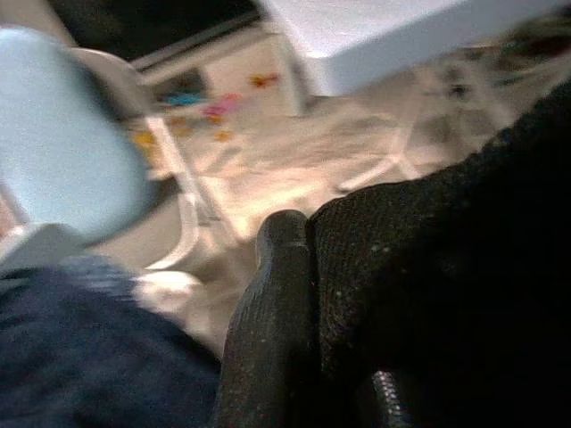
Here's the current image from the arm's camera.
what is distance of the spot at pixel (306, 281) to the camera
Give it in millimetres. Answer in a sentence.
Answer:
The camera sees the spot at pixel (306, 281) at a depth of 66 mm.
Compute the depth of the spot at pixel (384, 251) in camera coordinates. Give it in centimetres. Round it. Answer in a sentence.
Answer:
Along the camera's viewing axis, the spot at pixel (384, 251) is 7 cm out.
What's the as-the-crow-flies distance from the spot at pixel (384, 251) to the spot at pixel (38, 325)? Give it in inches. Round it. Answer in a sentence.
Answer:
The distance from the spot at pixel (384, 251) to the spot at pixel (38, 325) is 11 in.
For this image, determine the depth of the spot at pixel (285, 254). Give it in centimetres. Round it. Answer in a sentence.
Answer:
The distance between the lens and the spot at pixel (285, 254) is 7 cm.
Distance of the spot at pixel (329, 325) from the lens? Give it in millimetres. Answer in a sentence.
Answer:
From the lens, the spot at pixel (329, 325) is about 62 mm away.
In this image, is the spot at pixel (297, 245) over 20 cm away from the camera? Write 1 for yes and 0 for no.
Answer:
0
